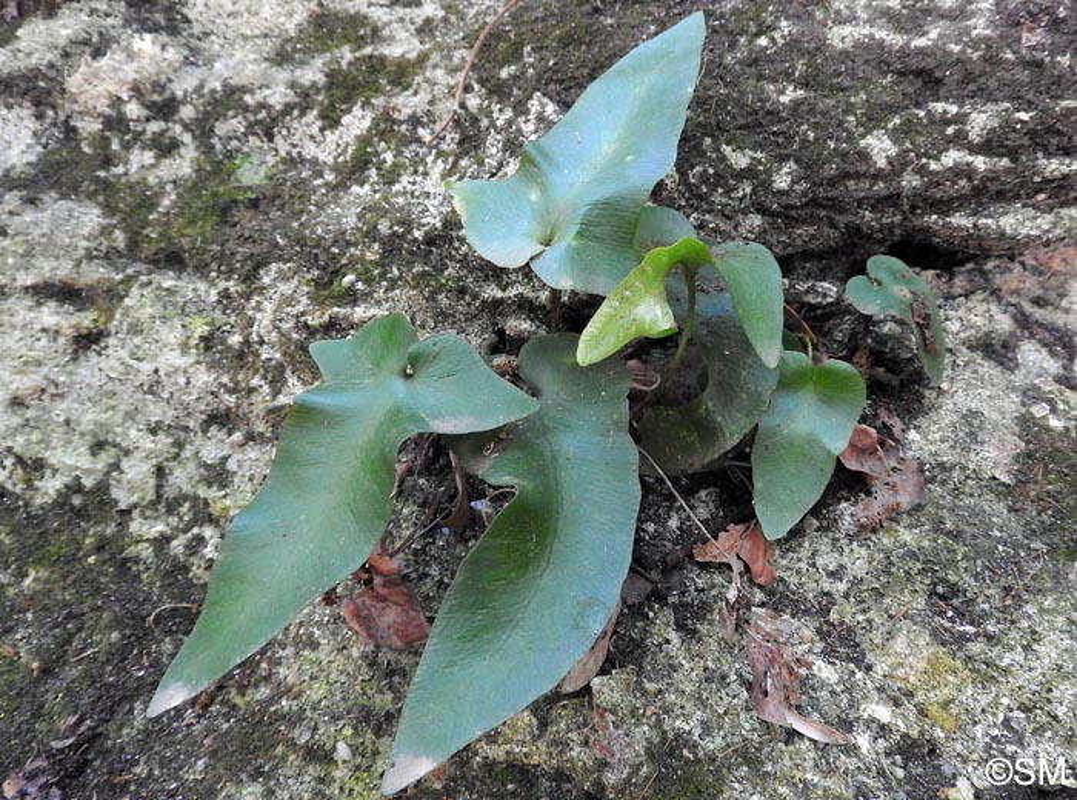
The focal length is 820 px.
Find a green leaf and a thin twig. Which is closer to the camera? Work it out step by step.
Green leaf: at (530, 562), depth ≈ 18.8 cm
Thin twig: at (677, 496), depth ≈ 23.2 cm
Comparison: 18.8 < 23.2
Answer: green leaf
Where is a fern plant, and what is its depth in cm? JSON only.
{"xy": [554, 420], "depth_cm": 21.2}
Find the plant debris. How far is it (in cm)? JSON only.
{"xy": [780, 674], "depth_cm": 20.7}
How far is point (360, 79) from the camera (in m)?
0.299
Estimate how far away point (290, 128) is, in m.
0.296
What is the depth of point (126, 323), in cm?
26.6
